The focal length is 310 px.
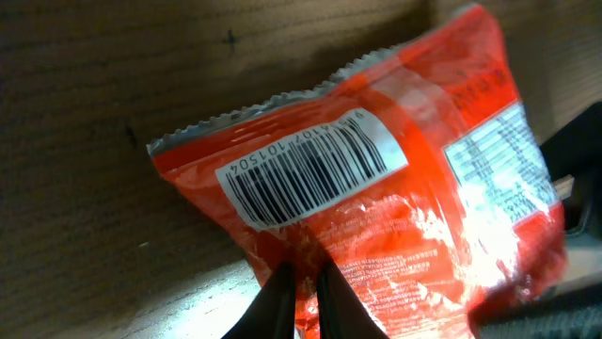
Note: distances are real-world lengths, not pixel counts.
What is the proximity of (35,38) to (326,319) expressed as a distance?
92 millimetres

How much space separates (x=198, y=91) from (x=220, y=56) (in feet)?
0.040

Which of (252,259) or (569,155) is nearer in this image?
(252,259)

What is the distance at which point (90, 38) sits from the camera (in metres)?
0.075

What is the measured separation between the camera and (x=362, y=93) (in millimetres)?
87

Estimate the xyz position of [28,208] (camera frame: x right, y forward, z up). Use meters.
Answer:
(-0.068, 0.075, -0.010)

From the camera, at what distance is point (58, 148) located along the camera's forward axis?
2.99 inches

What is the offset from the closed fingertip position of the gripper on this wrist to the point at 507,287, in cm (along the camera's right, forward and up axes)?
(6.6, 0.2, -0.4)

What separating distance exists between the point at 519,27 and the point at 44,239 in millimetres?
204

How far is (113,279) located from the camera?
86 millimetres

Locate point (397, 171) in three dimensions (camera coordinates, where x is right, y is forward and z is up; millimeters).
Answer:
(25, 80, 0)

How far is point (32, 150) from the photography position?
0.074 metres

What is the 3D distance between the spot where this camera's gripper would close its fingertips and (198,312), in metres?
0.036

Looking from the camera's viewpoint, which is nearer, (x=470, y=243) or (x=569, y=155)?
(x=470, y=243)

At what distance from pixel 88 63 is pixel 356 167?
0.236 feet

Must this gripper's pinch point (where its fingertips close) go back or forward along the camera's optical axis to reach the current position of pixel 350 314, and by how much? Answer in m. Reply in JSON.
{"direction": "back", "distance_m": 0.034}

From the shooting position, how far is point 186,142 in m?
0.082

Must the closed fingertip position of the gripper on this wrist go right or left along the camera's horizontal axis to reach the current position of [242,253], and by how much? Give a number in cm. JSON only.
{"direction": "left", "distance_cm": 2.0}

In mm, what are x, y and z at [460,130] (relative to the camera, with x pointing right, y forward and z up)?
(45, 86, 11)

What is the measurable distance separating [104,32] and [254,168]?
51 millimetres

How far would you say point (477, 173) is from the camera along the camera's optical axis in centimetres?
8.8

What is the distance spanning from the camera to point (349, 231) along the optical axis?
0.080 metres

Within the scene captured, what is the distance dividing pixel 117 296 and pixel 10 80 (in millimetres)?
61

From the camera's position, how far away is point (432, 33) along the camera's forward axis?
0.322 feet
